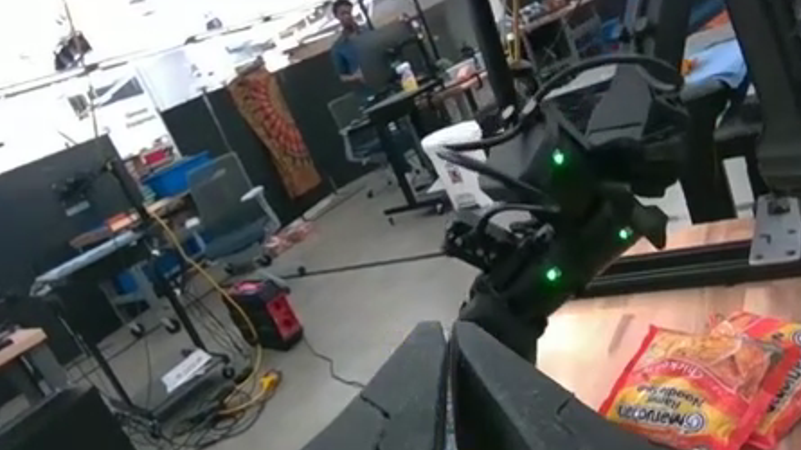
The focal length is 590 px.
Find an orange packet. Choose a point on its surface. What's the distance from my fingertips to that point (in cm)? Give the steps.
Where the fingertips would meet: pixel (448, 347), depth ≈ 11.0 cm
Orange packet: pixel (699, 384), depth ≈ 47.6 cm
Ahead = object depth − fingertip depth = 47.6 − 11.0 = 36.6 cm
Right of the fingertips ≈ 24.0 cm
Down from the fingertips ≈ 9.5 cm
Total distance = √(ahead² + right² + down²) = √(36.6² + 24.0² + 9.5²) = 44.8 cm
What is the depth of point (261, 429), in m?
2.614
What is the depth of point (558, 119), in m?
0.413
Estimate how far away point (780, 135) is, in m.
0.572
